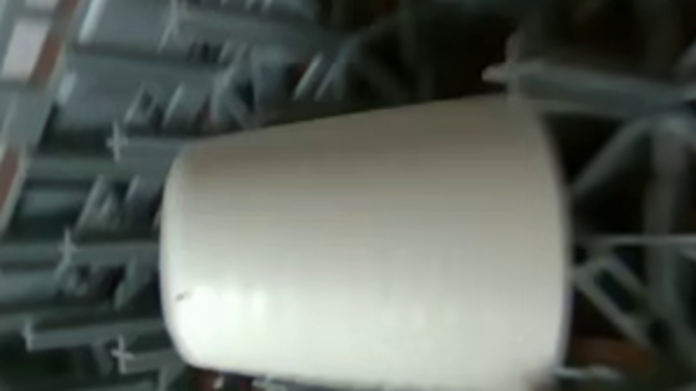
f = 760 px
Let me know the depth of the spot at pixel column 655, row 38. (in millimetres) 225 mm.
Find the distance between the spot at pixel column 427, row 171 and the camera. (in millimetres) 171 mm.
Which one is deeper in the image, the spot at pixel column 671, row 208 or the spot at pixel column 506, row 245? The spot at pixel column 671, row 208.
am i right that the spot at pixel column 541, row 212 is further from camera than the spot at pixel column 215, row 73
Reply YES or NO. NO.
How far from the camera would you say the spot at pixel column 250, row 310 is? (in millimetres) 173 mm.
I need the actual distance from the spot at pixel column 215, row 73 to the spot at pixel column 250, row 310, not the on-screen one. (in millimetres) 186 mm.
